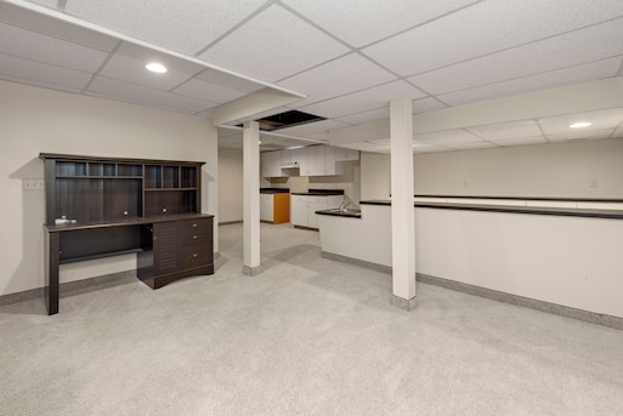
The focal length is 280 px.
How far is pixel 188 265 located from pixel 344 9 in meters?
3.56

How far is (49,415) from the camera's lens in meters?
1.71

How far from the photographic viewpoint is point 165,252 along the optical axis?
3690 mm

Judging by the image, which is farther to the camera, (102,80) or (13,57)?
(102,80)

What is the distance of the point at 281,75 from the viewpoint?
244 cm

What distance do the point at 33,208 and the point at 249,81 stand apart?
2.87 metres

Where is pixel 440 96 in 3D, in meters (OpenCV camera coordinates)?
(1.39, -1.21, 2.92)

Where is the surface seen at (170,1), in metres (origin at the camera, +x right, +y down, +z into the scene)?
(-0.75, -1.11, 1.47)

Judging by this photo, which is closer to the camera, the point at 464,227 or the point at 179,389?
the point at 179,389

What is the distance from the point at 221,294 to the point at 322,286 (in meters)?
1.23

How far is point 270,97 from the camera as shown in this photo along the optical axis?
3260mm

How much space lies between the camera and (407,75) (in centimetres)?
237

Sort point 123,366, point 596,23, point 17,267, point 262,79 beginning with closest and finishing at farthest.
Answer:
point 596,23 < point 123,366 < point 262,79 < point 17,267

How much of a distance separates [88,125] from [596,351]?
221 inches

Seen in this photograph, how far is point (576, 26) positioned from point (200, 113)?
4234mm

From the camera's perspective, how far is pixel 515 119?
2965mm

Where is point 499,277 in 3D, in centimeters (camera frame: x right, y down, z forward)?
(214, 77, 318)

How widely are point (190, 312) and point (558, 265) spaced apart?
3.77 m

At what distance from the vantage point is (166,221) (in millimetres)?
3646

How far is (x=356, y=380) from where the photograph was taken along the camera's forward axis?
6.39 ft

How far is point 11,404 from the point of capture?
1.79 m

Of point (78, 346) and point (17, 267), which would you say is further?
point (17, 267)

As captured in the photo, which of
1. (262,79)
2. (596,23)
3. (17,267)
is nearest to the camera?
(596,23)
